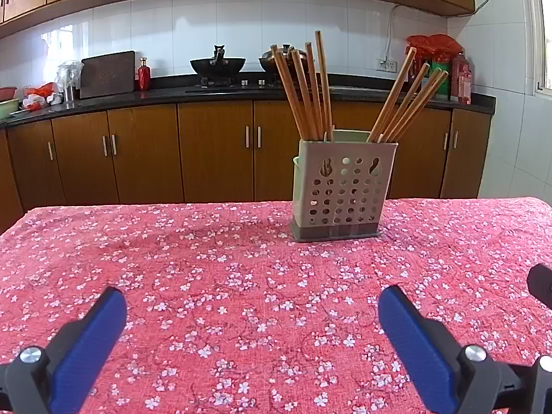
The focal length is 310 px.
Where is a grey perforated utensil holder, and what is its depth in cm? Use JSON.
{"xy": [342, 178], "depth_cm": 37.6}
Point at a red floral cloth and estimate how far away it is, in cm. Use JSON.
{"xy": [254, 387], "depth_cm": 20.7}
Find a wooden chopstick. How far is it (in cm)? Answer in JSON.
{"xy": [384, 115], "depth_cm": 33.0}
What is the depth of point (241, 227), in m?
0.442
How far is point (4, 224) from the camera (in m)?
1.380
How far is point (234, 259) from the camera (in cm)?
37.2
